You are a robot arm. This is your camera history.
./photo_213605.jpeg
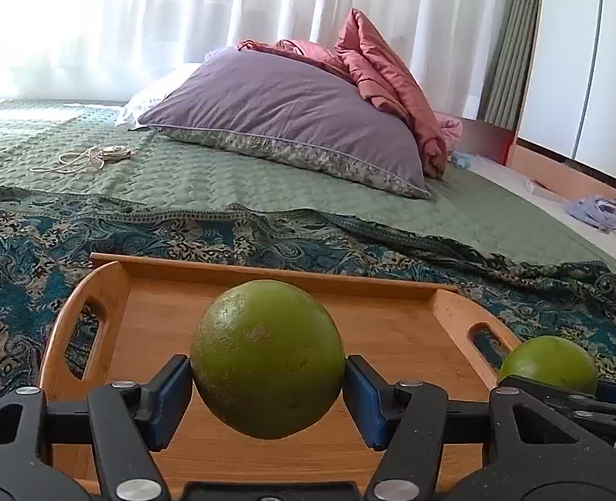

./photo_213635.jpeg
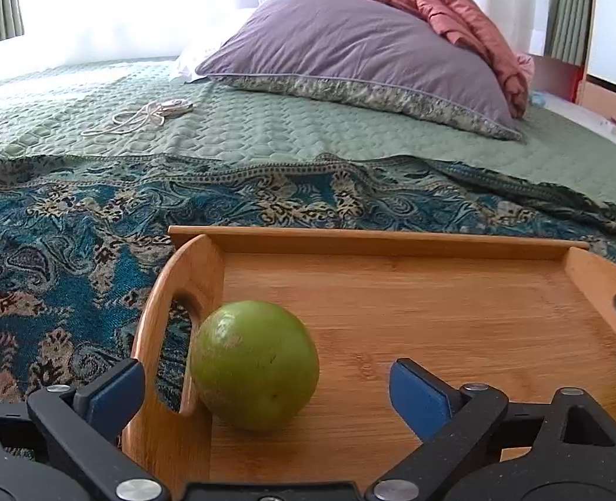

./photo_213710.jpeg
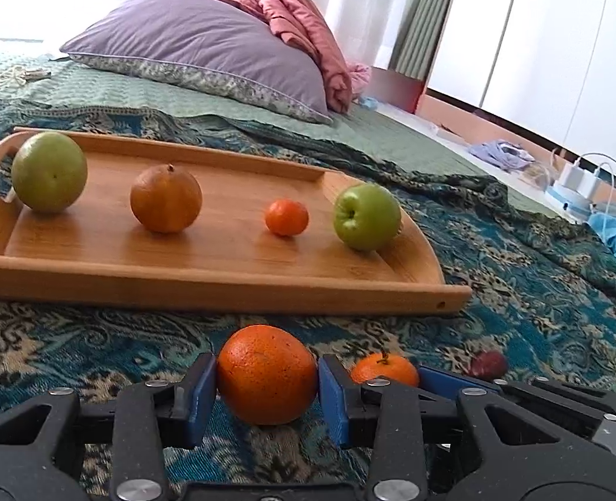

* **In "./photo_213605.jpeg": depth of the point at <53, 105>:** 1285 millimeters.
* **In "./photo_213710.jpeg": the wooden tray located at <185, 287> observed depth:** 236 millimeters.
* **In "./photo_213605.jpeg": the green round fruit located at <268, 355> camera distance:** 127 millimeters.
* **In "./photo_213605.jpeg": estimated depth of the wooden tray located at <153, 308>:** 347 millimeters.
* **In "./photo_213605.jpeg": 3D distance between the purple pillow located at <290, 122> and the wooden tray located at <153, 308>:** 687 millimeters.
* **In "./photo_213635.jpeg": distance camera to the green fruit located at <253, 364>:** 170 millimeters.
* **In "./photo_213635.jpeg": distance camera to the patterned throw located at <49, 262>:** 286 millimeters.
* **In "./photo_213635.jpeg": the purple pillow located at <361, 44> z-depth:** 828 millimeters.
